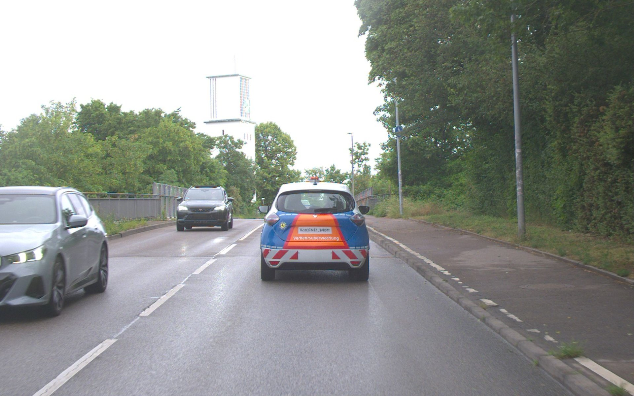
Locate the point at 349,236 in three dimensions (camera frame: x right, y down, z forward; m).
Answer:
(0.51, 0.62, 16.78)

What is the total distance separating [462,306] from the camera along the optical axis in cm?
1430

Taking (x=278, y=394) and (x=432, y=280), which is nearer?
(x=278, y=394)

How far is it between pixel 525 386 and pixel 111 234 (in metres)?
8.49

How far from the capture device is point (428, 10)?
3478 cm

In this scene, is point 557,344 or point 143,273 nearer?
point 557,344

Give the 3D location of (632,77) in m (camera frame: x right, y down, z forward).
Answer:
(6.87, -2.50, 24.45)

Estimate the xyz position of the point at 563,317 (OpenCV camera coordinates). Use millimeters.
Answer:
(2703, 1338, 12328)

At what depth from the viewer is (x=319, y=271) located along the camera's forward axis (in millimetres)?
16954

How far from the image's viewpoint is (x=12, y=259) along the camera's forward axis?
13.0 m

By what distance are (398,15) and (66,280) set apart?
2793cm

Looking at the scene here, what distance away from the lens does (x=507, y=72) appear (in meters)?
26.5

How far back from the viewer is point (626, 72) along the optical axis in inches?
924

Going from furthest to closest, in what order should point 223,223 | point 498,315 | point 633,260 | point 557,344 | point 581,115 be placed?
point 223,223 → point 581,115 → point 633,260 → point 498,315 → point 557,344

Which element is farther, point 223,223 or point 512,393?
point 223,223

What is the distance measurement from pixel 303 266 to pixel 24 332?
5609mm

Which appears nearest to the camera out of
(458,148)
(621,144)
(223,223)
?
(621,144)

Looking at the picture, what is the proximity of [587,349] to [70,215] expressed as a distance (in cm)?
839

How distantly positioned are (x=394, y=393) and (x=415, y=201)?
1926 inches

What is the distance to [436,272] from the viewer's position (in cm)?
1827

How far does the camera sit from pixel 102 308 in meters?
13.9

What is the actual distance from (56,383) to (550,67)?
18.8 meters

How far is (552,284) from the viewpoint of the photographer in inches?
622
